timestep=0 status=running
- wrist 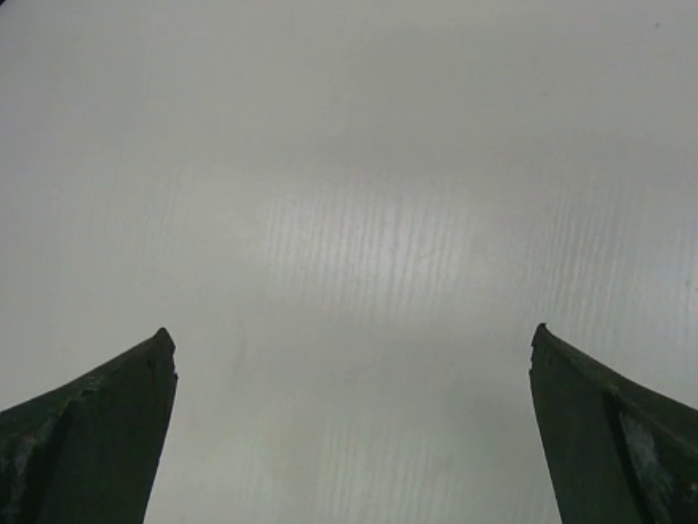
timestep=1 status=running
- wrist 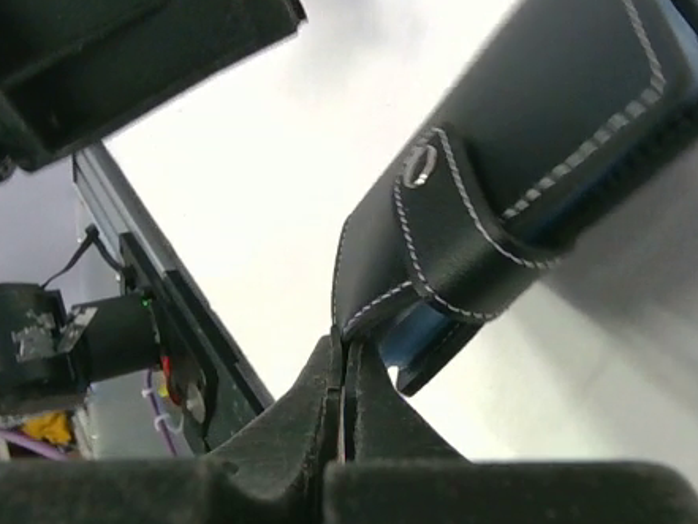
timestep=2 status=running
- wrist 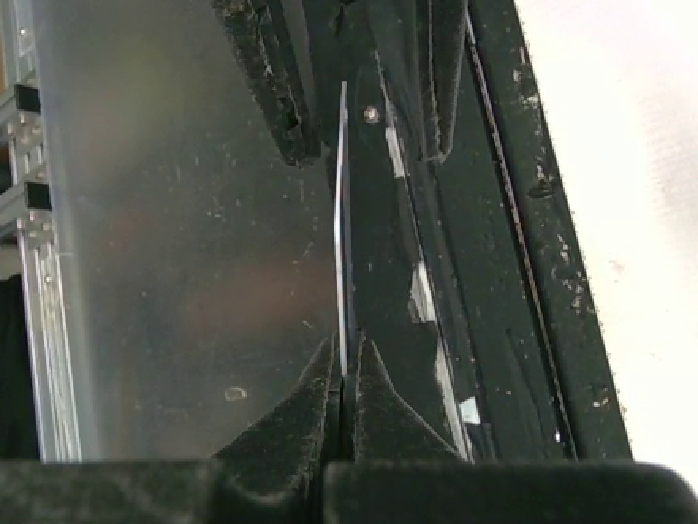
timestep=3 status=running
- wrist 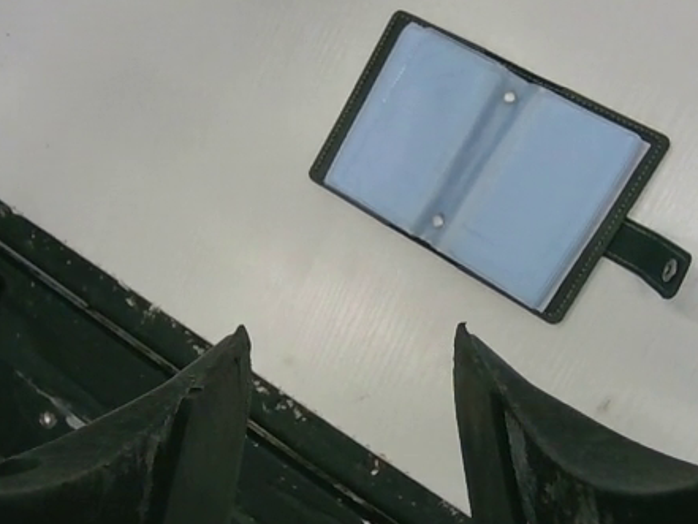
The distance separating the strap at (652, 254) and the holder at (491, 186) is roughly 82 mm.
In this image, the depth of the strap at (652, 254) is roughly 278 mm.
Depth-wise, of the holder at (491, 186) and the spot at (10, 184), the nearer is the holder at (491, 186).
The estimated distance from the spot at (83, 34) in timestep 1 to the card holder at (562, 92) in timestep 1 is 129 mm.
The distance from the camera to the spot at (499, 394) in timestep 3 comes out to 102 mm.
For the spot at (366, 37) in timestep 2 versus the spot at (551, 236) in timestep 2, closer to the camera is the spot at (551, 236) in timestep 2.
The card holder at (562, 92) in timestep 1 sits 110 mm from the camera.
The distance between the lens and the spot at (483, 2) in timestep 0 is 307 mm.
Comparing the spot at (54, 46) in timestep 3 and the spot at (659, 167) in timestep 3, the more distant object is the spot at (54, 46) in timestep 3.
